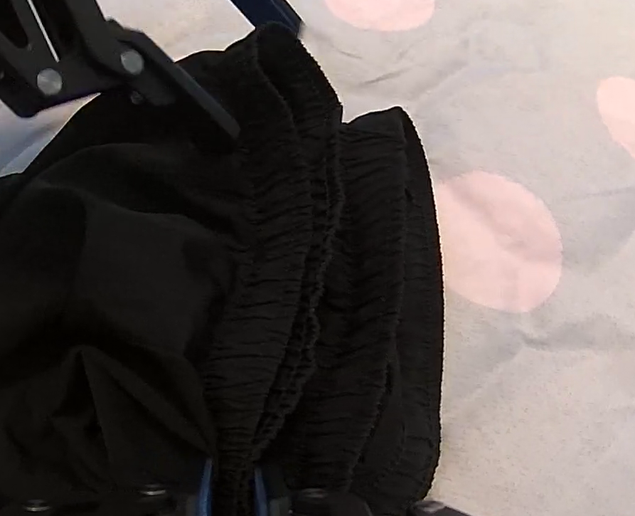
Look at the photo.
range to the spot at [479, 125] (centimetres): 28.2
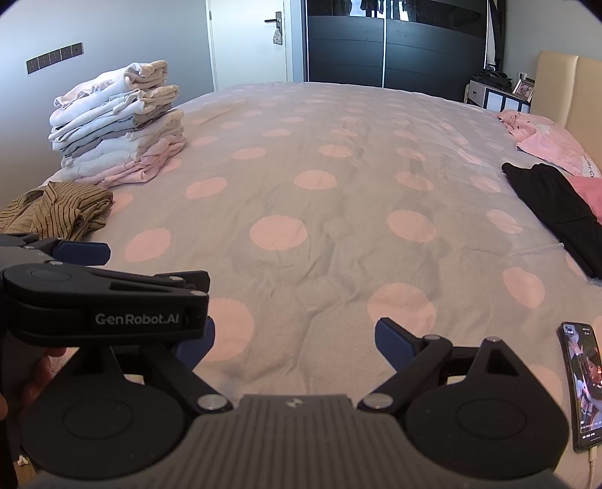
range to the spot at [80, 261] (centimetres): 15.2
